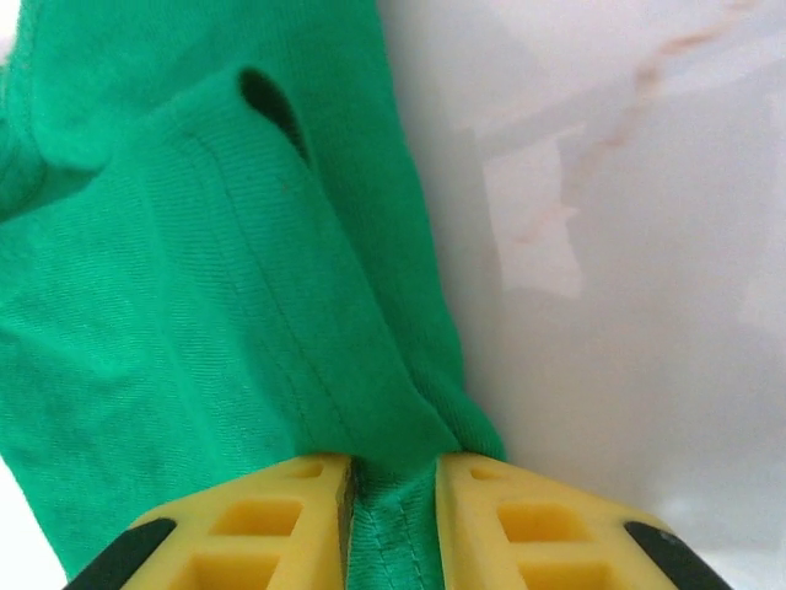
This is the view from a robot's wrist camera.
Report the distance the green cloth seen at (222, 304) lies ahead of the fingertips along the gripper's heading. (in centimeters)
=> 1.3
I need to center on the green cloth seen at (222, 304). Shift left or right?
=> left
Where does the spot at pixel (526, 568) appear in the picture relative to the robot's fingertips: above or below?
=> below
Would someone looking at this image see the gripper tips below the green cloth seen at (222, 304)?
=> yes
